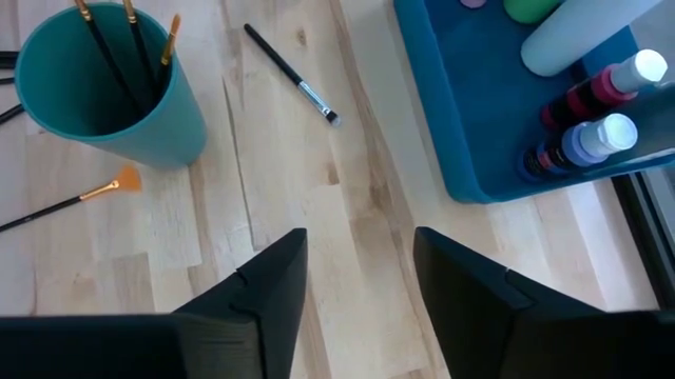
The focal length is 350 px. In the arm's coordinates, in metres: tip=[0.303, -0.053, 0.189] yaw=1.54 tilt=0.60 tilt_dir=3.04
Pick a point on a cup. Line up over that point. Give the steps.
Cup: at (76, 101)
Spot straight below the gripper: (337, 261)
Offset right in the image ≈ -0.180 m
Offset up in the image ≈ 0.100 m
Image right, in the arm's axes = (cos(yaw), sin(yaw)) = (cos(1.54), sin(1.54)) = (0.031, 1.000)
Image up, in the arm's axes = (-sin(yaw), cos(yaw)) = (-1.000, 0.031)
Move = offset right × image right + offset up × image up = -0.180 × (0.031, 1.000) + 0.100 × (-1.000, 0.031) = (-0.106, -0.177) m
New position = tip + move = (0.303, -0.053) + (-0.106, -0.177) = (0.197, -0.230) m
Distance to move = √((-0.106)² + (-0.177)²) = 0.206 m
Lined up before moving (within 0.02 m)? 0.206 ≥ 0.02, so no
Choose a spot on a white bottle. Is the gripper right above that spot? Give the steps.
White bottle: at (586, 20)
Spot straight below the gripper: (337, 261)
Offset right in the image ≈ 0.205 m
Offset up in the image ≈ 0.197 m
Image right, in the arm's axes = (cos(yaw), sin(yaw)) = (cos(1.54), sin(1.54)) = (0.031, 1.000)
Image up, in the arm's axes = (-sin(yaw), cos(yaw)) = (-1.000, 0.031)
Move = offset right × image right + offset up × image up = 0.205 × (0.031, 1.000) + 0.197 × (-1.000, 0.031) = (-0.191, 0.211) m
New position = tip + move = (0.303, -0.053) + (-0.191, 0.211) = (0.112, 0.158) m
Distance to move = √((-0.191)² + 0.211²) = 0.285 m
Lined up (within 0.02 m)? 0.285 ≥ 0.02, so no
